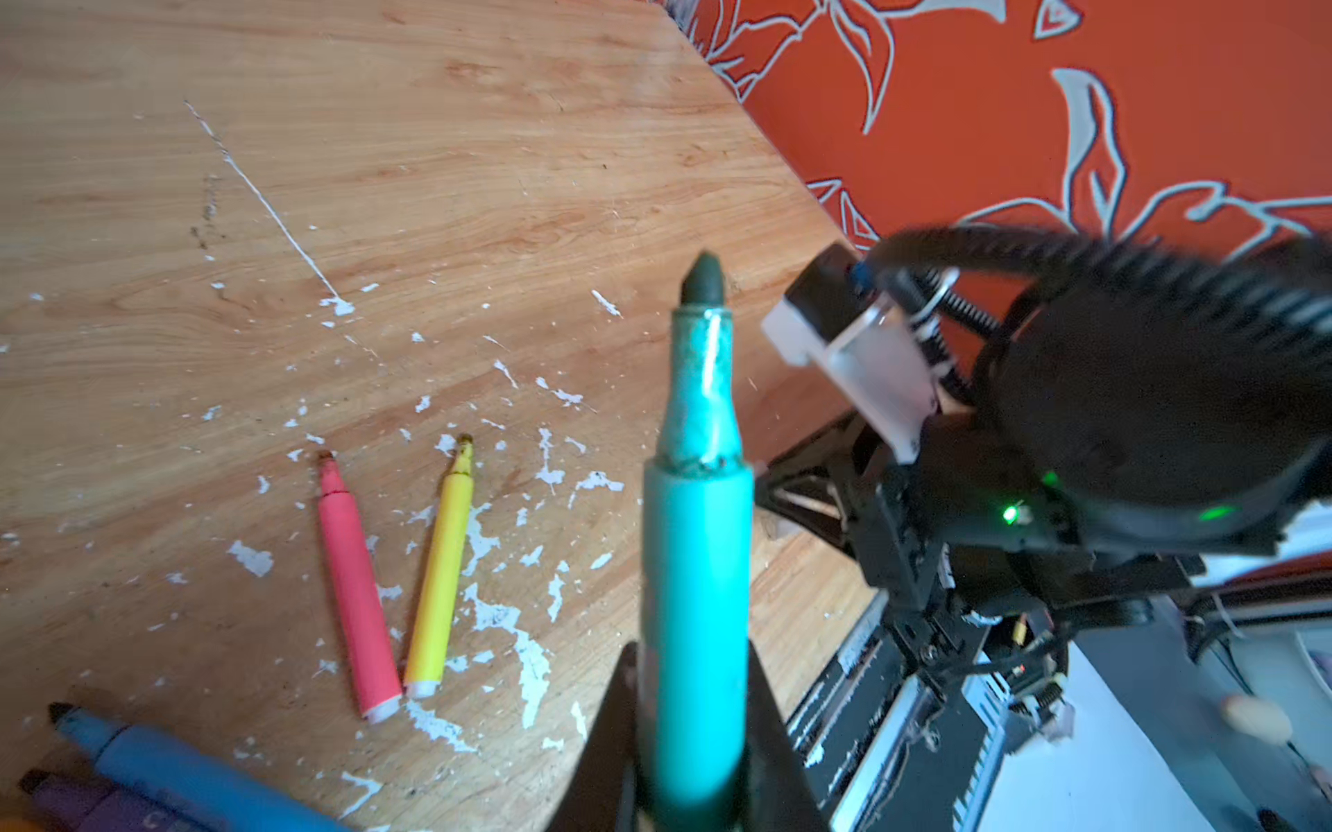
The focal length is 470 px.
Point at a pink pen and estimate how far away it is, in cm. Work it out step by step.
Position in the image: (339, 518)
Edges: (321, 452), (386, 718)
Apparent span = sqrt((386 - 321)**2 + (718 - 452)**2) = 274 px
Physical span ~ 12.2 cm
Depth = focal length * physical span / apparent span = 470 * 12.2 / 274 = 20.9 cm
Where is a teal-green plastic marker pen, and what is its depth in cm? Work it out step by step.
Position in the image: (696, 478)
Edges: (643, 540), (749, 544)
Apparent span = sqrt((749 - 643)**2 + (544 - 540)**2) = 106 px
Physical span ~ 1.4 cm
Depth = focal length * physical span / apparent span = 470 * 1.4 / 106 = 6.2 cm
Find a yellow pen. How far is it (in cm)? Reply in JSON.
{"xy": [423, 677], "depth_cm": 21.1}
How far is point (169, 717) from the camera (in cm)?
18.3
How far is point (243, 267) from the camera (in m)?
0.27
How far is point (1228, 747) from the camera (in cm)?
45.5
